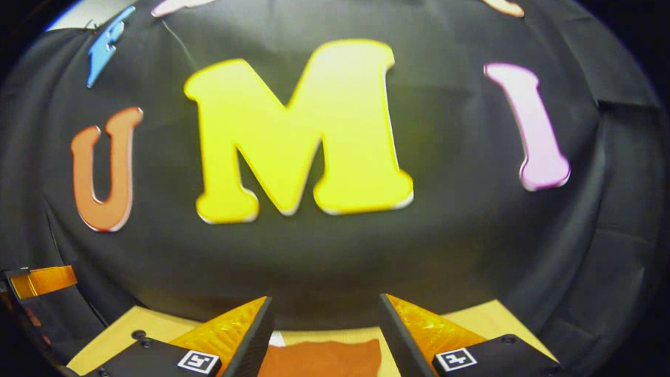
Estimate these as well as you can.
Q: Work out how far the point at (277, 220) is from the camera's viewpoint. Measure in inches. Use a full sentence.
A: The point at (277, 220) is at a depth of 13.0 inches.
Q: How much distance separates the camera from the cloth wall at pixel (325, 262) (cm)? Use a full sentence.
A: Relative to the camera, the cloth wall at pixel (325, 262) sits at a depth of 34.0 centimetres.
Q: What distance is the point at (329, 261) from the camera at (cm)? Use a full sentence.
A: From the lens, the point at (329, 261) is about 33.9 centimetres away.
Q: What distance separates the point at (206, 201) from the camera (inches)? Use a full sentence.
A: In this image, the depth of the point at (206, 201) is roughly 13.0 inches.
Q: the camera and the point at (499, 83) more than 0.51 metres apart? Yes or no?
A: no
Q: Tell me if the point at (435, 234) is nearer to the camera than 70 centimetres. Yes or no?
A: yes
